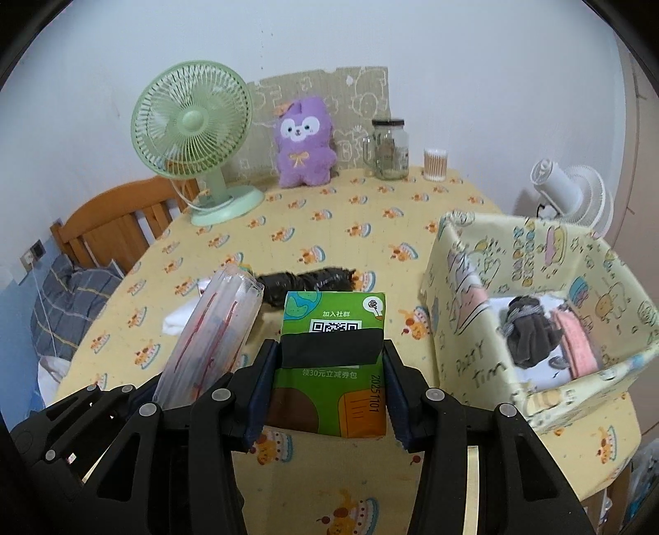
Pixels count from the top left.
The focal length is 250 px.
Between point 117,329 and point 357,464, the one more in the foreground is point 357,464.
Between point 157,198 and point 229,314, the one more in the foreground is point 229,314.
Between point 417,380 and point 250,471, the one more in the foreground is point 417,380.
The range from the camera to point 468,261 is 5in.
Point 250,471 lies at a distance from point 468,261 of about 8in.
